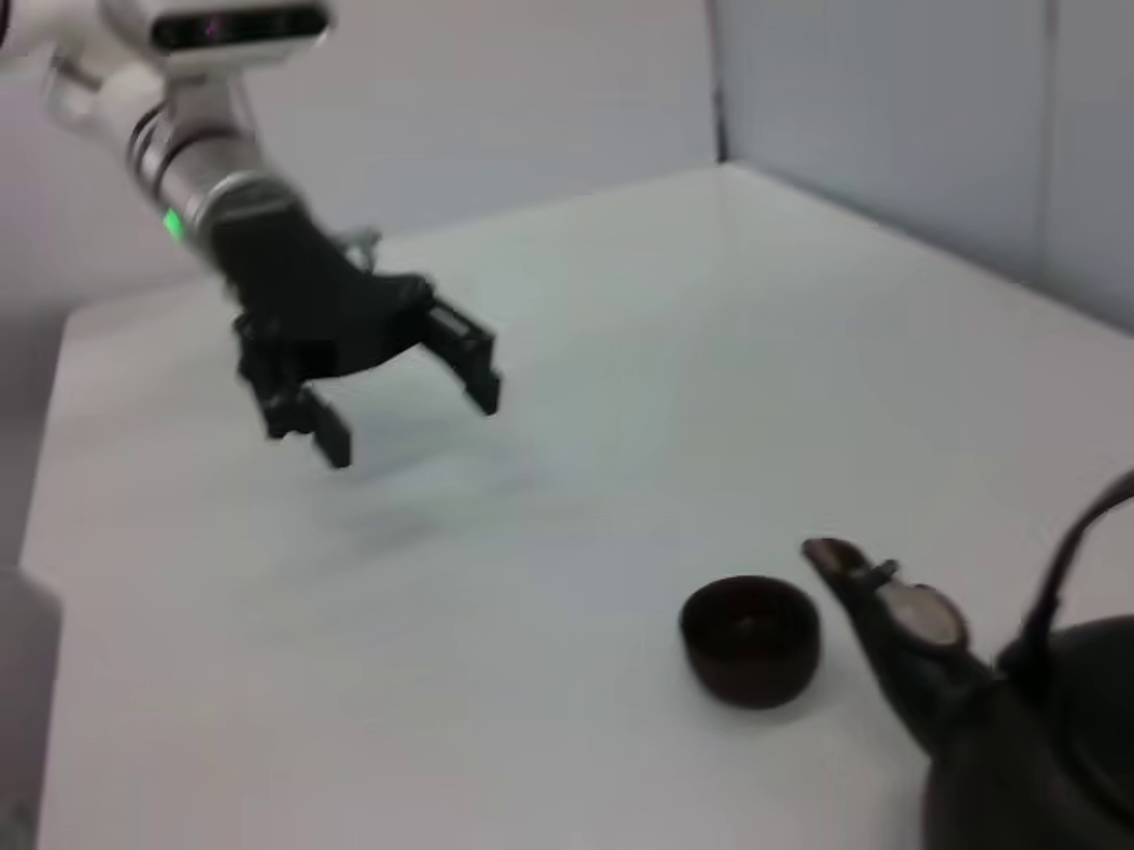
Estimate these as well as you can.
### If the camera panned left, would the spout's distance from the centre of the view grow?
yes

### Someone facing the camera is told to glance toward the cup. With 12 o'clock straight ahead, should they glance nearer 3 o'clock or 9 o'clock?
9 o'clock

